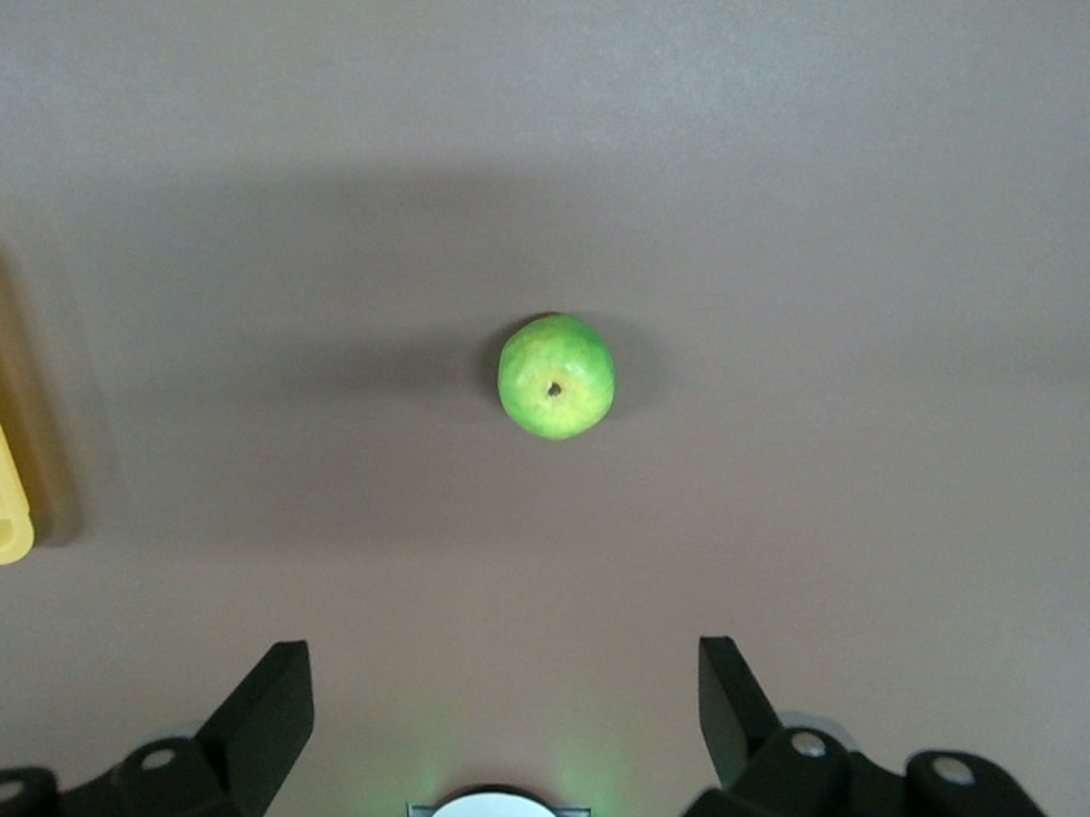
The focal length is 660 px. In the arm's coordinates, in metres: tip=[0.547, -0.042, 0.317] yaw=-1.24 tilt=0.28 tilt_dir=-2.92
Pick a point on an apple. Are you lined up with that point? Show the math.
Apple: pixel (554, 377)
Where the gripper would land: (539, 339)
Error right in the picture ≈ 0.009 m
Error up in the picture ≈ -0.021 m
Picture right, in the arm's axes = (cos(yaw), sin(yaw)) = (cos(-1.24), sin(-1.24)) = (0.325, -0.946)
Picture up, in the arm's axes = (-sin(yaw), cos(yaw)) = (0.946, 0.325)
Move = error right * picture right + error up * picture up = 0.009 * (0.325, -0.946) + (-0.021) * (0.946, 0.325) = (-0.017, -0.015) m
Goal = tip + move = (0.547, -0.042) + (-0.017, -0.015) = (0.530, -0.057) m
Length of the move = sqrt((-0.017)^2 + (-0.015)^2) = 0.023 m
Lined up (within 0.02 m)? 0.023 >= 0.02, so no
